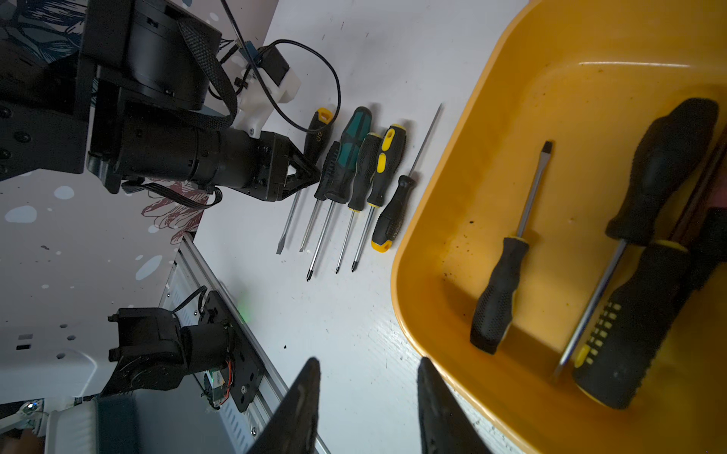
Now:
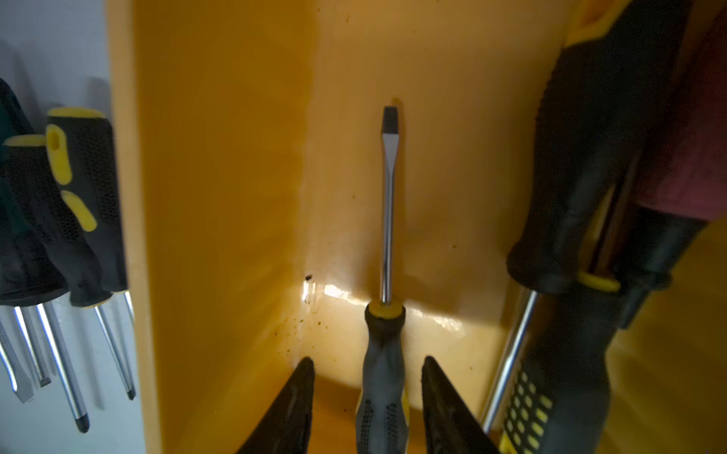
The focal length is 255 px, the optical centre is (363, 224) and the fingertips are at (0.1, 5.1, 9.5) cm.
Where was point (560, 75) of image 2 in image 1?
[649, 131]
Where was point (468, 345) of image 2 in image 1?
[569, 289]
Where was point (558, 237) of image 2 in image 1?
[635, 203]
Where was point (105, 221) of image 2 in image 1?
[386, 170]
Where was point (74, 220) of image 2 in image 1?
[375, 167]
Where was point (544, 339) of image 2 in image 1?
[626, 280]
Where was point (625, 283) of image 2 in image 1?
[695, 252]
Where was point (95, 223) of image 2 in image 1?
[383, 169]
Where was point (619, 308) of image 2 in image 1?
[687, 265]
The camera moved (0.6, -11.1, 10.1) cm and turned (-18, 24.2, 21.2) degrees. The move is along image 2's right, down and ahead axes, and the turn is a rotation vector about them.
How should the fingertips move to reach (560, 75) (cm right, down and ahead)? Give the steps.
In image 1: (649, 131)
Lens distortion: small
Without the rotation = (649, 131) rotated by (18, -24.2, -21.2) degrees = (454, -5)
Shift in x = 454 - 560 = -106 px
Pixels from centre = 454 - 363 = 91 px
Depth = (focal length * move right - pixels from centre * move ahead) / shift = (255 * 0.6 - 91 * 10.1) / (-106) = (153 - 919.1) / (-106) = -766.1 / (-106) = 7.2 cm
Right of the camera ~ 5.6 cm
Down from the camera ~ -4.0 cm
Offset = (right, down, depth) - fingertips = (5.6, -4.0, 7.2) - (0.1, 5.1, 9.5) = (5.5, -9.1, -2.3) cm
Between the fingers? no
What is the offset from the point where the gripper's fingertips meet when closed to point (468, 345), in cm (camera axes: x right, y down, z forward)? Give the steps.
In image 1: (569, 289)
Lens distortion: small
Without the rotation = (569, 289) rotated by (18, -24.2, -21.2) degrees = (426, 157)
Shift in y = 157 - 345 = -188 px
Pixels from centre = 157 - 224 = -67 px
Depth = (focal length * move down - pixels from centre * move ahead) / shift = (255 * (-11.1) - (-67) * 10.1) / (-188) = (-2830.5 - (-676.7)) / (-188) = -2153.8 / (-188) = 11.5 cm
Right of the camera ~ 4.7 cm
Down from the camera ~ 5.0 cm
Offset = (right, down, depth) - fingertips = (4.7, 5.0, 11.5) - (0.1, 5.1, 9.5) = (4.6, -0.1, 2.0) cm
Between the fingers? no
